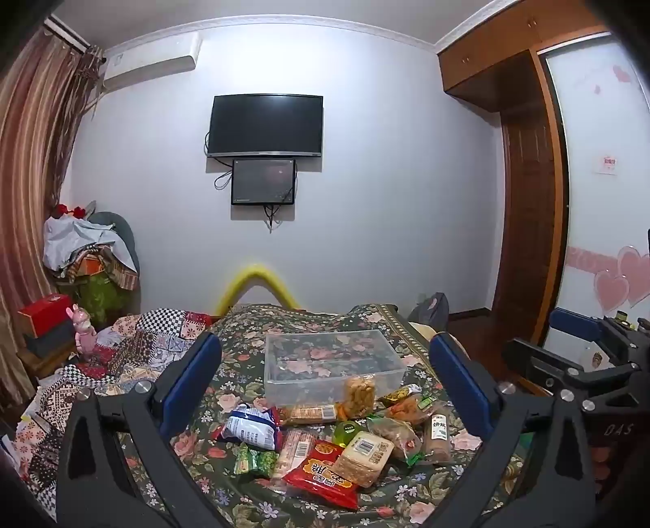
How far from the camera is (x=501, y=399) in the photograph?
0.06 m

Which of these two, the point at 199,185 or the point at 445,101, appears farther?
the point at 445,101

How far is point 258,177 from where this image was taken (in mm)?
1418

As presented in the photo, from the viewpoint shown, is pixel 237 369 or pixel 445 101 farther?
pixel 445 101

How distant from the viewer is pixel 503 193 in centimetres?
182.9

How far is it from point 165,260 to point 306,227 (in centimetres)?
101.0

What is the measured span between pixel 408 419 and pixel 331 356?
25.4cm

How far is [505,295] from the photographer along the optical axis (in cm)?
186.4

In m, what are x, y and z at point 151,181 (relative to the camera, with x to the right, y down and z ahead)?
(-1.188, -0.552, 1.333)

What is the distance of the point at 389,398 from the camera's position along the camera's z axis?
0.38 m

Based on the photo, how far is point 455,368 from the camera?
87 millimetres

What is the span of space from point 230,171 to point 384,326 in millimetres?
1311

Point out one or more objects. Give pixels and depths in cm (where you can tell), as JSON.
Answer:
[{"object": "pink figurine", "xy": [83, 333]}, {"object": "TV", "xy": [266, 126], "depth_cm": 136.0}, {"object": "wooden wardrobe", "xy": [528, 203], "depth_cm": 155.5}, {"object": "empty clear plastic box", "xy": [333, 365]}, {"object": "blue-white packet", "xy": [252, 428], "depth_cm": 29.9}, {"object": "red packet", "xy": [321, 477], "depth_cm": 21.4}]

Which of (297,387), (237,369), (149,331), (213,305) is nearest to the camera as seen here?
(297,387)

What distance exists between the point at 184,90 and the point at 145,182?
0.71m

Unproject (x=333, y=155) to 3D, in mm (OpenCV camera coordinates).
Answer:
(51, -707, 1552)

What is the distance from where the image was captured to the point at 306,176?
5.084ft

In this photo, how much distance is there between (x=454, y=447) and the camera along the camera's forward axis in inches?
10.73
